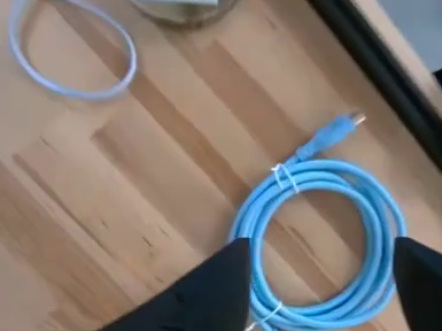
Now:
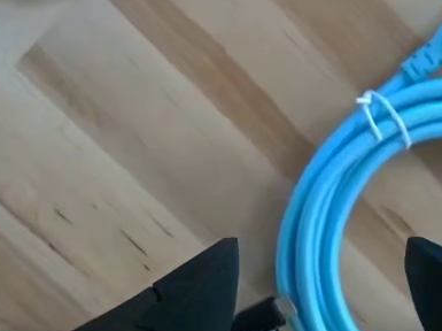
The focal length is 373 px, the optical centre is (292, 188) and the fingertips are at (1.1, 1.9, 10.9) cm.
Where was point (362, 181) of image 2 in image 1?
[272, 209]
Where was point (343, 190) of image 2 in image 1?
[263, 214]
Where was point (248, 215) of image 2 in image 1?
[212, 225]
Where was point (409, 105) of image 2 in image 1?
[298, 171]
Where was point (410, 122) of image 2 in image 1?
[298, 180]
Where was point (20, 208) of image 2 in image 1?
[79, 217]
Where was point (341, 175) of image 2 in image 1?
[263, 206]
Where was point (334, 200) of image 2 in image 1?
[258, 219]
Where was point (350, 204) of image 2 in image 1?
[266, 221]
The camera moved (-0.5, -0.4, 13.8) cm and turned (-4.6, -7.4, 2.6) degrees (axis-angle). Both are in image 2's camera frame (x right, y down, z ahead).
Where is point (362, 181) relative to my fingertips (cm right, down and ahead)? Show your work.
Match in image 1: (272, 209)
Lens distortion: small
With the camera's turn undone = (272, 209) rotated by (4.6, 7.4, -2.6) degrees = (321, 179)
Parallax in x = 321 − 362 = -41 px
Pixels from centre = 321 − 292 = 29 px
Depth = (focal length × move right − pixels from centre × move ahead) ÷ parallax = (373 × (-0.5) − 29 × 13.8) ÷ (-41) = (-186.5 − 400.2) ÷ (-41) = -586.7 ÷ (-41) = 14.3 cm
Right of the camera = (x − centre x) × depth ÷ focal length = (362 − 292) × 14.3 ÷ 373 = 2.7 cm
Down from the camera = (y − centre y) × depth ÷ focal length = (181 − 188) × 14.3 ÷ 373 = -0.3 cm
From the fingertips = (right, down, depth) − fingertips = (2.7, -0.3, 14.3) − (1.1, 1.9, 10.9) = (1.6, -2.2, 3.4) cm
Would closing now pinch that exact spot? no
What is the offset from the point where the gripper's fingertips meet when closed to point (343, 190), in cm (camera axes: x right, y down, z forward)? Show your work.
Match in image 1: (263, 214)
Lens distortion: small, but the point shifts too little to triangulate reliably
Depth ≈ 14.7 cm
Right of the camera = (x − centre x) × depth ÷ focal length = (343 − 292) × 14.7 ÷ 373 = 2.0 cm
Down from the camera = (y − centre y) × depth ÷ focal length = (190 − 188) × 14.7 ÷ 373 = 0.1 cm
From the fingertips = (right, down, depth) − fingertips = (2.0, 0.1, 14.7) − (1.1, 1.9, 10.9) = (0.9, -1.8, 3.8) cm
Would closing now pinch that exact spot? no
